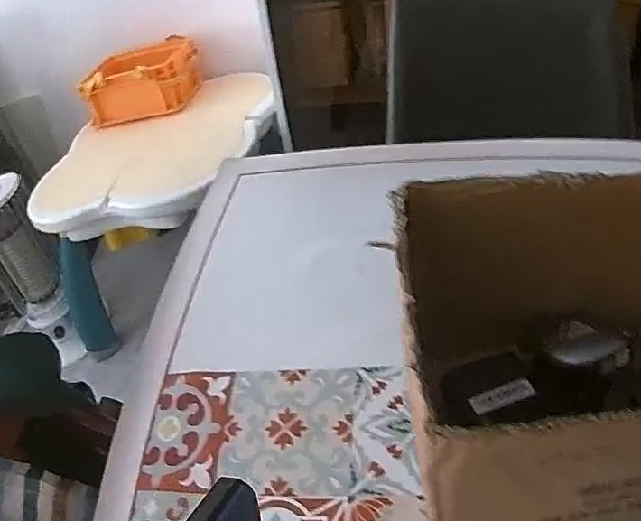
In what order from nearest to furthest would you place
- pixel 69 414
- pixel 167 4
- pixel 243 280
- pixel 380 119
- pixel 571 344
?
pixel 571 344, pixel 69 414, pixel 243 280, pixel 380 119, pixel 167 4

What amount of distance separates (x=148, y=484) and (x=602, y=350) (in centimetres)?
31.1

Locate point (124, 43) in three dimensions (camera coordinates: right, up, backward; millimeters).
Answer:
(-609, 635, -1488)

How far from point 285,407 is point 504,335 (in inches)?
6.22

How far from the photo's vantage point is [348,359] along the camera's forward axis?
39.7 centimetres

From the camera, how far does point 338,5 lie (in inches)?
43.70

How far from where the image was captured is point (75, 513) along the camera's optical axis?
41.0 cm

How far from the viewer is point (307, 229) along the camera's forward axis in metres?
0.518

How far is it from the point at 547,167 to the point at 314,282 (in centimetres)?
26.7

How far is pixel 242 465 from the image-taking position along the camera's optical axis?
0.351 meters

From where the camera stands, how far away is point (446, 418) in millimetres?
304

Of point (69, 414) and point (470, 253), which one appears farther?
point (69, 414)

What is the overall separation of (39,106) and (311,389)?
169.0 cm

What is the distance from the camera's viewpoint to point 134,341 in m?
1.491

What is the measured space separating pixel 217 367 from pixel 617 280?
29.3cm

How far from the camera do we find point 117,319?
61.83 inches

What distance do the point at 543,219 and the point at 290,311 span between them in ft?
0.741

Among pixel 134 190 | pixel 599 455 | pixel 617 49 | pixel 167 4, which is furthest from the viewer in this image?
pixel 167 4

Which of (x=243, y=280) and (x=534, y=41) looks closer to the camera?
(x=243, y=280)

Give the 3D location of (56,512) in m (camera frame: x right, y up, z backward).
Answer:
(-0.235, -0.193, -0.394)

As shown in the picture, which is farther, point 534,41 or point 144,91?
point 144,91

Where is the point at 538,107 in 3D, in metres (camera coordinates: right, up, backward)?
(0.330, 0.250, -0.807)

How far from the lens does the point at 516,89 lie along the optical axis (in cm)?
80.2
